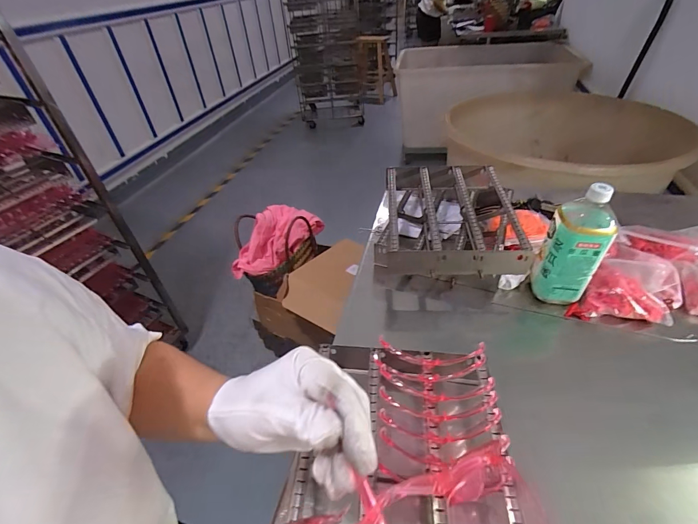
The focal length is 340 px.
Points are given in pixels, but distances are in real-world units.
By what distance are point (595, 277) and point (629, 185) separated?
0.668 m

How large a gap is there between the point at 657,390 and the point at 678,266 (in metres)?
0.287

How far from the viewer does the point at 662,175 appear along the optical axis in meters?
1.044

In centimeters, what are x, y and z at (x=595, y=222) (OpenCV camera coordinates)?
(40.5, -6.4, 56.4)

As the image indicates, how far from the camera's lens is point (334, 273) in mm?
1015

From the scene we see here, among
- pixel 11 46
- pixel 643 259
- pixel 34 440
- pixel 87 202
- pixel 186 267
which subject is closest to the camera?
pixel 34 440

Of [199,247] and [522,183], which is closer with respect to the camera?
[522,183]

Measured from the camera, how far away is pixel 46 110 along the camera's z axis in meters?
0.958

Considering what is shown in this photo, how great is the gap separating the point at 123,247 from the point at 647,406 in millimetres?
1474

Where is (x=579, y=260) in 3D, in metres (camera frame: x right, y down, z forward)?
(0.379, -0.002, 0.565)

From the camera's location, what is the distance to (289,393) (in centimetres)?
22.6

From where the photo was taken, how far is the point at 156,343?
0.395m

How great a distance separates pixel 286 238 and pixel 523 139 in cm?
143.8

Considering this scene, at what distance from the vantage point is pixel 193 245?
213.8 centimetres

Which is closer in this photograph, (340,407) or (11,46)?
(340,407)

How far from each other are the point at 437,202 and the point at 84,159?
106.7 cm

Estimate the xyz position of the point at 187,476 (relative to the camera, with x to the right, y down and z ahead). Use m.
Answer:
(-0.206, 0.274, 0.439)

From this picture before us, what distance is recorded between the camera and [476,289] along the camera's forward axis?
2.271 ft

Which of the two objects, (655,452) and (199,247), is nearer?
(655,452)

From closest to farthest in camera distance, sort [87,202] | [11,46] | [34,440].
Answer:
1. [34,440]
2. [11,46]
3. [87,202]

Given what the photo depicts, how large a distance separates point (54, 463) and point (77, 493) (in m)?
0.024

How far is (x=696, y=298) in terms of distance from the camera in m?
0.605

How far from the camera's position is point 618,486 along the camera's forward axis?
1.409 ft
